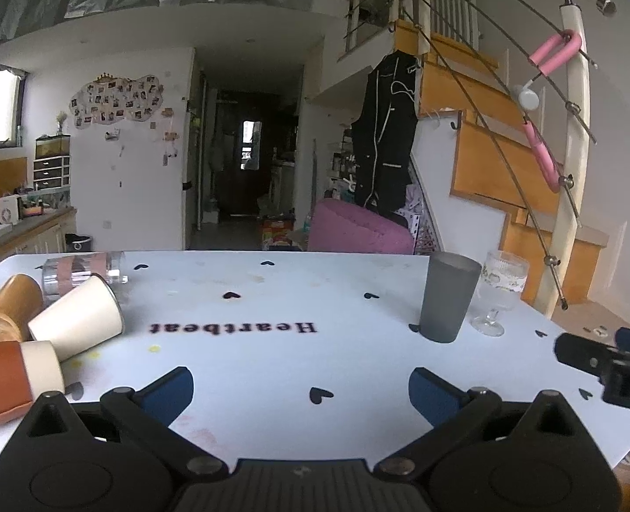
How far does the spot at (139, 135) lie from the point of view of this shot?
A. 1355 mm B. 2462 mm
B.
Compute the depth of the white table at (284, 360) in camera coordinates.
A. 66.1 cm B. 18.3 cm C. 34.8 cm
C.
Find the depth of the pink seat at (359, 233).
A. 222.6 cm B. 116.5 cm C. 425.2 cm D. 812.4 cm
B.
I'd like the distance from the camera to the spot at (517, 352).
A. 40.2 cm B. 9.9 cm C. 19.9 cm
A.
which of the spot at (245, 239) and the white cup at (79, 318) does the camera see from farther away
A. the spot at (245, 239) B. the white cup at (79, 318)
A.
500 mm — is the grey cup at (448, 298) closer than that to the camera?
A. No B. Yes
B.
